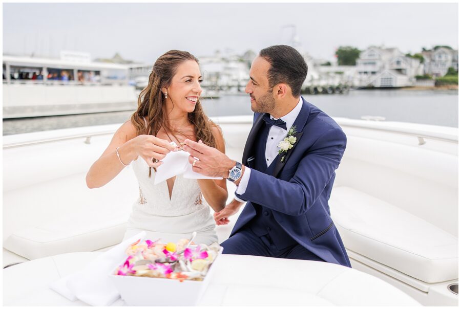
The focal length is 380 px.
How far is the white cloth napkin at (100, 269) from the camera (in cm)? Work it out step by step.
Opposite edges: (53, 290), (145, 233)
Real size: about 33.5 cm
Size in pixels = sqrt((145 - 53)^2 + (290 - 233)^2) = 108 px
Distance = focal length * real size / size in pixels = 380 * 33.5 / 108 = 117.9 cm
